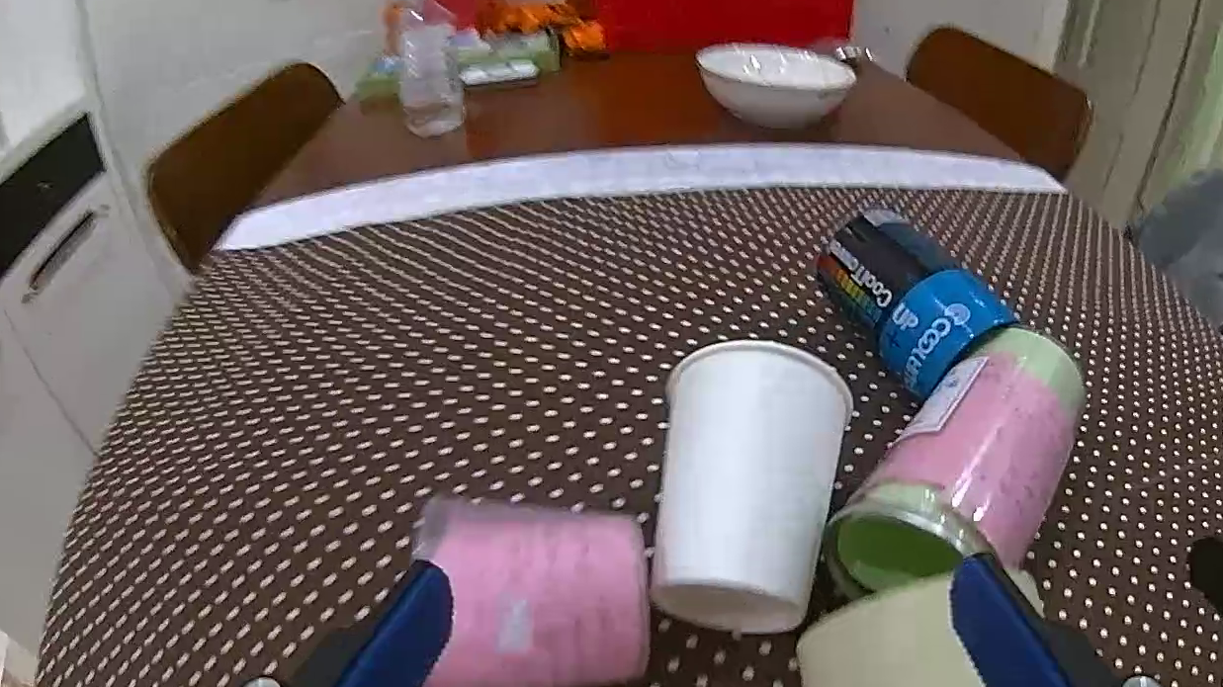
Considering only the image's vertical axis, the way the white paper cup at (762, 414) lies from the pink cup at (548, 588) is up.
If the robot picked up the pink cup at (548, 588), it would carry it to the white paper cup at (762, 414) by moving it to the right in the frame.
